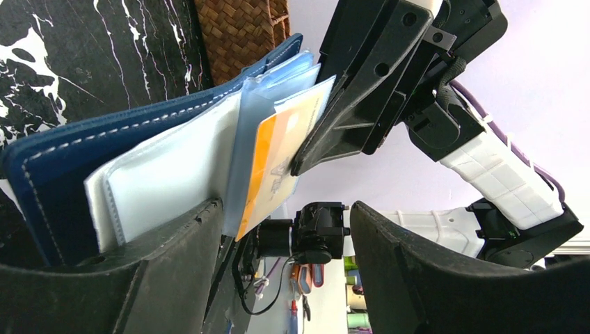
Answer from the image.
depth at pixel (485, 229) (centimetres) = 41.6
the orange-tan credit card at pixel (268, 160) z distance from camera (centimetres) = 14.1
depth reading for pixel (184, 241) (centimetres) = 9.6
